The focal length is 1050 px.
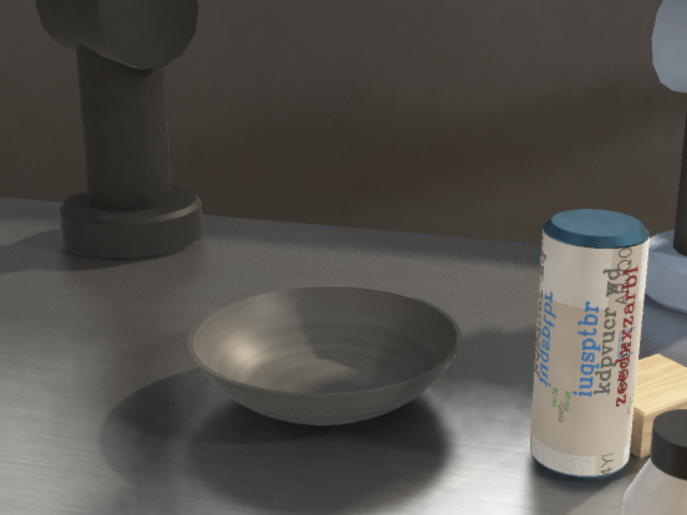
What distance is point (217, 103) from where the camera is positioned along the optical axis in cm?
121.8

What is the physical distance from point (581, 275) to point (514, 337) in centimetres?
21.7

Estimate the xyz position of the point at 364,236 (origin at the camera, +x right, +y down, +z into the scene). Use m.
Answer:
(0.018, -0.018, 0.921)

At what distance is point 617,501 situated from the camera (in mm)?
522

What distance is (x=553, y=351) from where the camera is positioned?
20.64 inches

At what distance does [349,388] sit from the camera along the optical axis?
63.6 centimetres

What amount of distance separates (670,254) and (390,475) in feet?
1.084

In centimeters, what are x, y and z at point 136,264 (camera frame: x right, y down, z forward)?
(-16.5, 0.5, 85.8)

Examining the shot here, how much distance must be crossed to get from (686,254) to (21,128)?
851 mm

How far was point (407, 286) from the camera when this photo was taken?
80.7cm

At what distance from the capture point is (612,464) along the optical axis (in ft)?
1.764

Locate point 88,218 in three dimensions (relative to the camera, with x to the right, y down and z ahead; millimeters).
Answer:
(-203, -32, 860)

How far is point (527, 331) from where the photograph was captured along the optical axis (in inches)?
28.50

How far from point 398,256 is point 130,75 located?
0.259 metres

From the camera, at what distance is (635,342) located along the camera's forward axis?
0.521 metres

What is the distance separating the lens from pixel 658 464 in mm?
372
